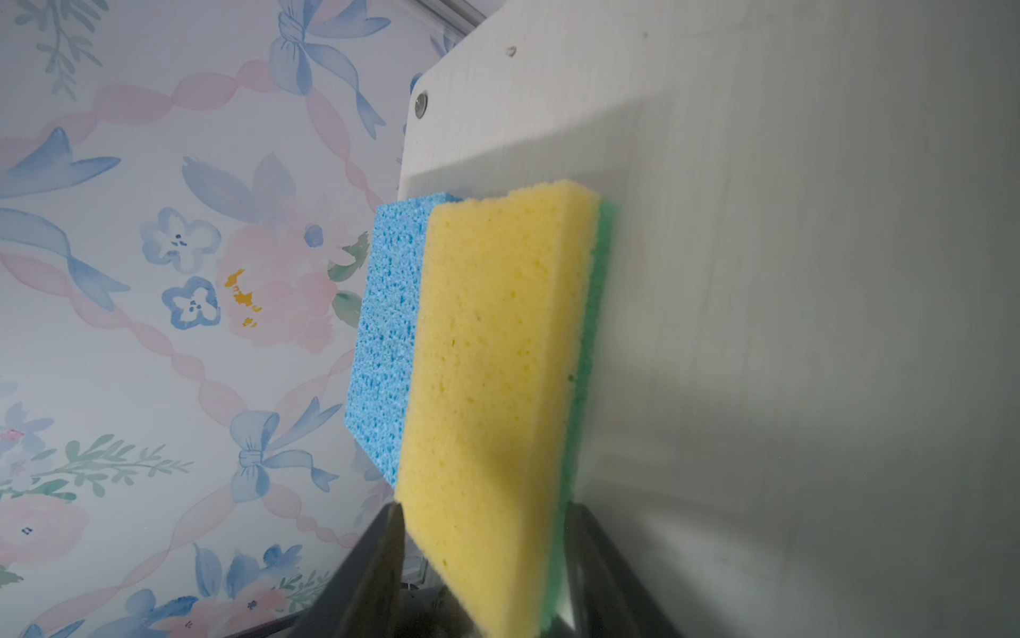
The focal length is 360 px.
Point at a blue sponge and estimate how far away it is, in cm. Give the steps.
Pixel: (384, 355)
Endpoints: (363, 448), (420, 198)
Size in pixels = √((420 - 363)² + (448 - 198)²) = 256 px
Real size ≈ 12.0 cm
Depth = focal length × real size / size in pixels = 360 × 12.0 / 256 = 16.9 cm
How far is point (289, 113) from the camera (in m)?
0.474
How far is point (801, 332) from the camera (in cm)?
6.6
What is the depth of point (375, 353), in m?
0.185
